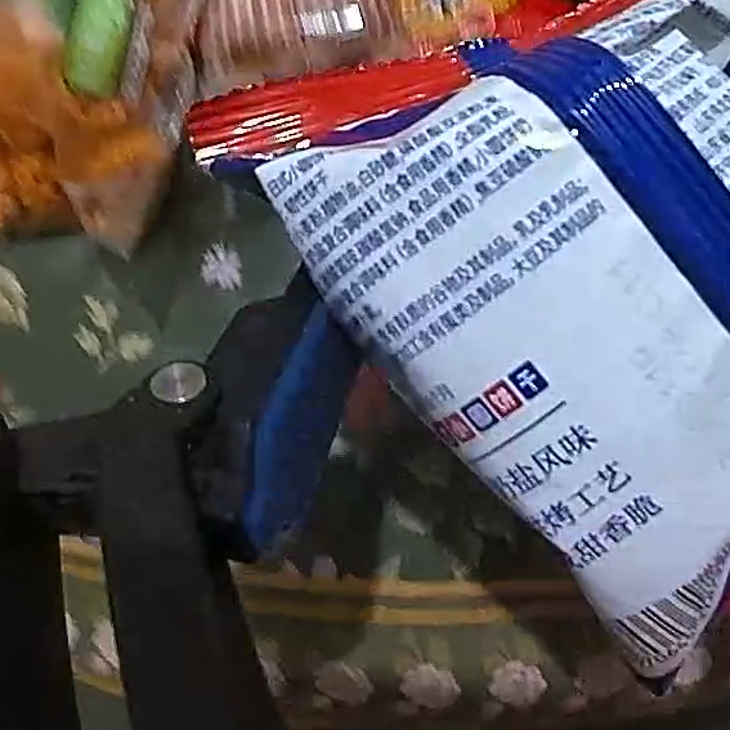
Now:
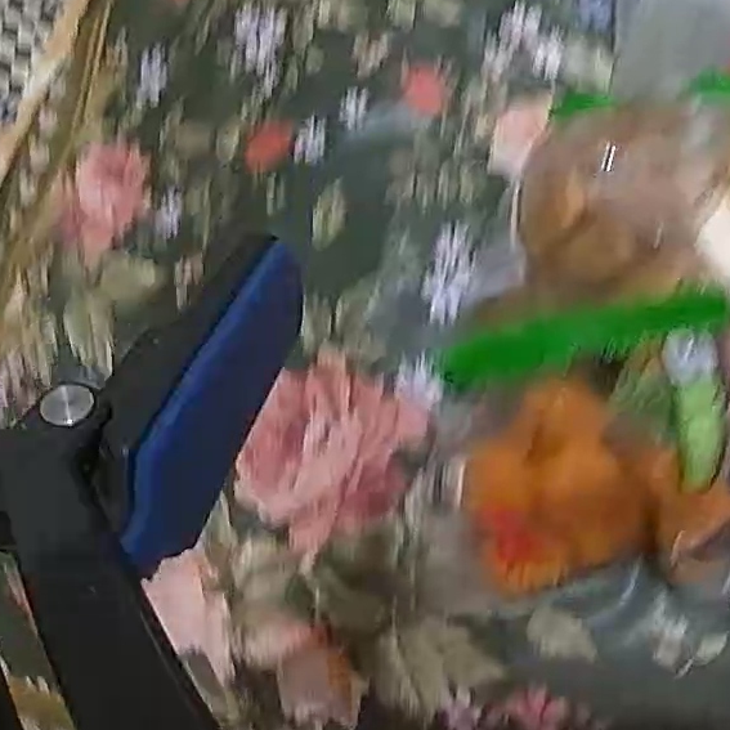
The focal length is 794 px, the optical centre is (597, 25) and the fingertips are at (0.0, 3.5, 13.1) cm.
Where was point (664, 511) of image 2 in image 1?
[78, 132]
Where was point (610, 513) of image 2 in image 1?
[37, 131]
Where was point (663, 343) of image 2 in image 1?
out of view
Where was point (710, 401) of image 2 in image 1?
out of view
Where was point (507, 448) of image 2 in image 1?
out of view
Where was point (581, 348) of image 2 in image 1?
out of view
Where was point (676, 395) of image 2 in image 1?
out of view
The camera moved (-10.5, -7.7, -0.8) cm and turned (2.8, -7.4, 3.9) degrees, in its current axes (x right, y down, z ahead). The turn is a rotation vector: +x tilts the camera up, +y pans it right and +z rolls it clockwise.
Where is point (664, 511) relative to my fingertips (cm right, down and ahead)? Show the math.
In image 1: (78, 132)
Lens distortion: too large to triangulate
Estimated depth ≈ 15.5 cm
Right of the camera ≈ 1.5 cm
Down from the camera ≈ 11.0 cm
From the fingertips = (right, down, depth) − fingertips = (1.5, 11.0, 15.5) − (0.0, 3.5, 13.1) = (1.5, 7.5, 2.4) cm
If I closed now, would that point be between the fingertips? no
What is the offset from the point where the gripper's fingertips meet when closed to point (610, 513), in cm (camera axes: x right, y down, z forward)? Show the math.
In image 1: (37, 131)
Lens distortion: too large to triangulate
Estimated depth ≈ 15.8 cm
Right of the camera ≈ 0.3 cm
Down from the camera ≈ 11.3 cm
From the fingertips = (right, down, depth) − fingertips = (0.3, 11.3, 15.8) − (0.0, 3.5, 13.1) = (0.3, 7.8, 2.7) cm
If I closed now, would that point be between the fingertips? no
